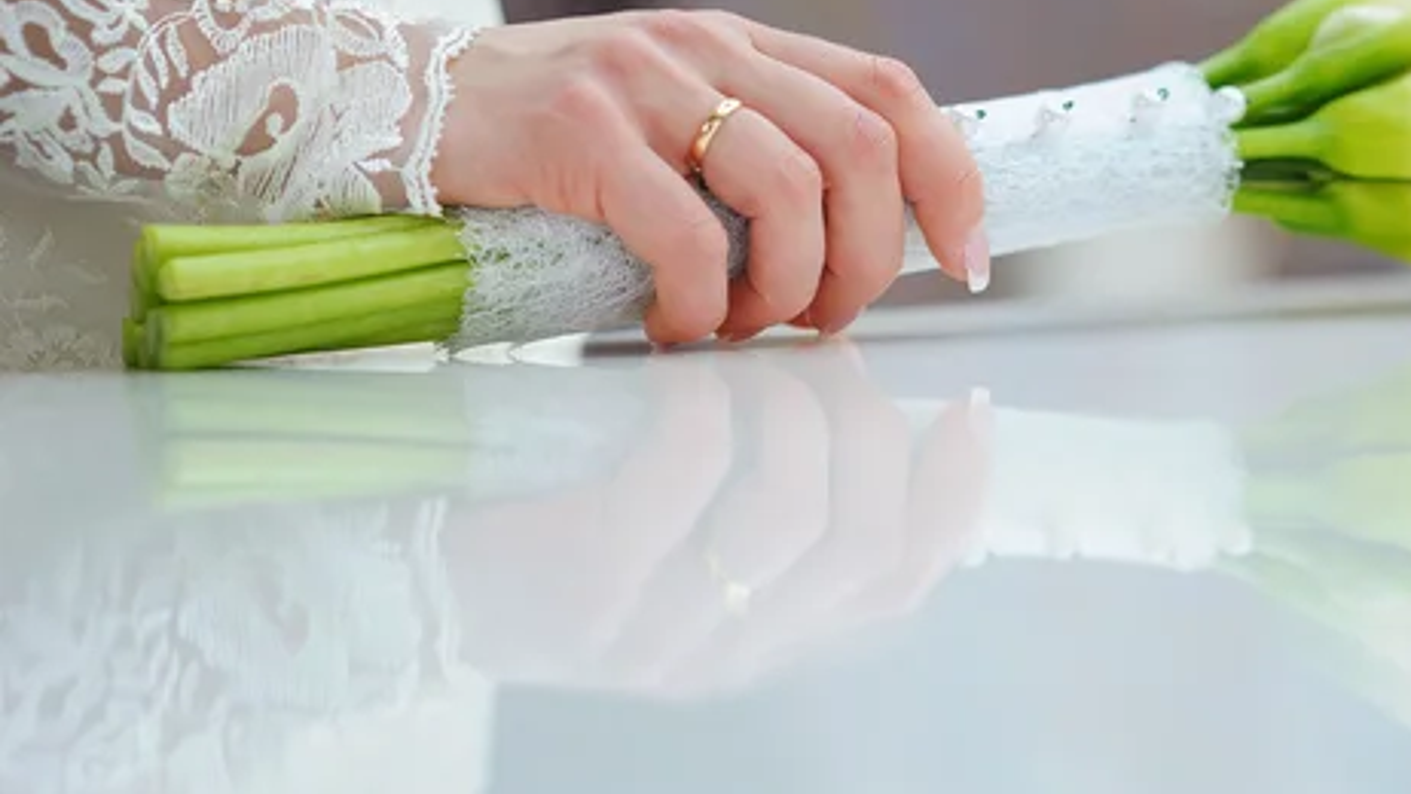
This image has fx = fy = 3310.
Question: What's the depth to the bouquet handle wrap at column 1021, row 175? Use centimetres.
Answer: 77.5 cm.

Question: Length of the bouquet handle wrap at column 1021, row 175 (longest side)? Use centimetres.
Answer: 18.7 cm.

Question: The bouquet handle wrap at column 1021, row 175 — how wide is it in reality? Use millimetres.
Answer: 38 mm.

